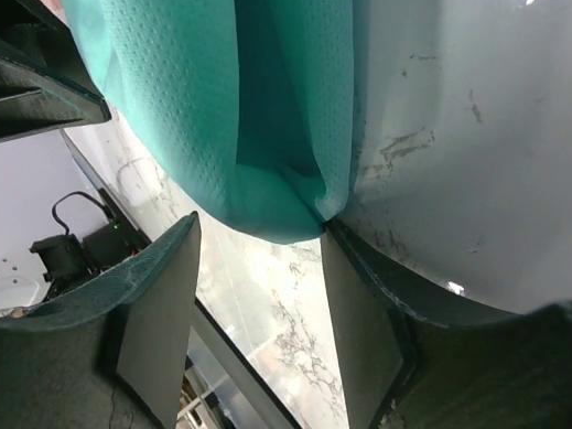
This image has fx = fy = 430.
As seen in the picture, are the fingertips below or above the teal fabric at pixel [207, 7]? below
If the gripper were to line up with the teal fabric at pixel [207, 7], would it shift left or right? left
